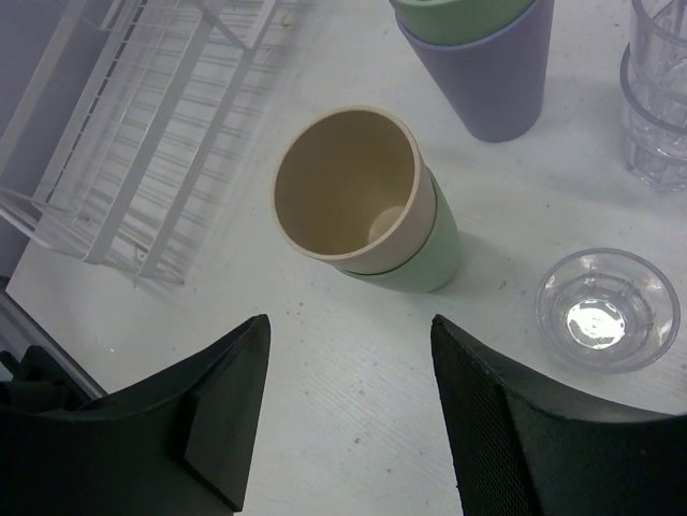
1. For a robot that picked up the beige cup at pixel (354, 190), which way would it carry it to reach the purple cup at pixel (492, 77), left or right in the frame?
right
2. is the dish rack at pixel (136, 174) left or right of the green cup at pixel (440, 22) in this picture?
left
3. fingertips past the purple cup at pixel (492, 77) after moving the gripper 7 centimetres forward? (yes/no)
no
